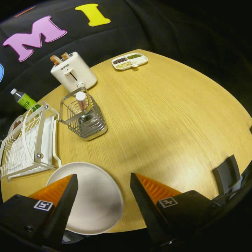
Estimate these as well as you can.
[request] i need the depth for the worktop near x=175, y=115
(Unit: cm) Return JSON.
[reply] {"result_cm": 22.8}
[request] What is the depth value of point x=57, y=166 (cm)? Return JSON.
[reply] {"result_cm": 23.1}
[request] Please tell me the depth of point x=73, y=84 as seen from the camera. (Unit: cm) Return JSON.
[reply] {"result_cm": 33.7}
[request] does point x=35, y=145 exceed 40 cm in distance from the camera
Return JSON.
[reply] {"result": false}
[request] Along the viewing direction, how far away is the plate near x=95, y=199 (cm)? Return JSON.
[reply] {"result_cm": 16.7}
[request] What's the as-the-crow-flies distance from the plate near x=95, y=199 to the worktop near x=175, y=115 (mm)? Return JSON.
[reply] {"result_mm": 247}
